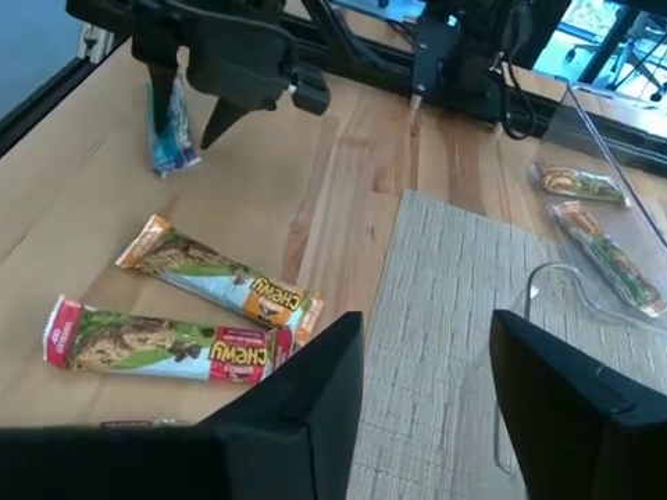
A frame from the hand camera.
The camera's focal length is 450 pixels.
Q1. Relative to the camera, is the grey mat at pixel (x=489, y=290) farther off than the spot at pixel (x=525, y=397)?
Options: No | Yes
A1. Yes

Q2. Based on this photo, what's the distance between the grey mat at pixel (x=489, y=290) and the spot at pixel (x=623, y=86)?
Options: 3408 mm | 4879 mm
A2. 3408 mm

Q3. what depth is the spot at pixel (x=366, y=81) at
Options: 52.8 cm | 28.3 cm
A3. 52.8 cm

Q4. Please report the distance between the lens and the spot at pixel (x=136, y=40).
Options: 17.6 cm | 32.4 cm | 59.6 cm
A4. 32.4 cm

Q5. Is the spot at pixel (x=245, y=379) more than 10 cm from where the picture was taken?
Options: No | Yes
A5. Yes

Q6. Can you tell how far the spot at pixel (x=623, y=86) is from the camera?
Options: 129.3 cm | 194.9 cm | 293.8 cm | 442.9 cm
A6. 293.8 cm

